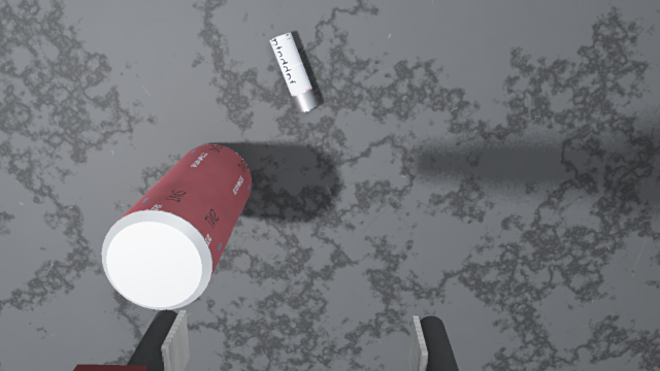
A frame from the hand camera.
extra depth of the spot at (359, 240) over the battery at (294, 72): 52 mm.
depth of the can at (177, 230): 247 mm.
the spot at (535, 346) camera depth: 421 mm.
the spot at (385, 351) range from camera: 425 mm.
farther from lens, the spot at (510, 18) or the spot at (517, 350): The spot at (517, 350).
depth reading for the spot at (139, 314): 417 mm.
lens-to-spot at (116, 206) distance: 388 mm.
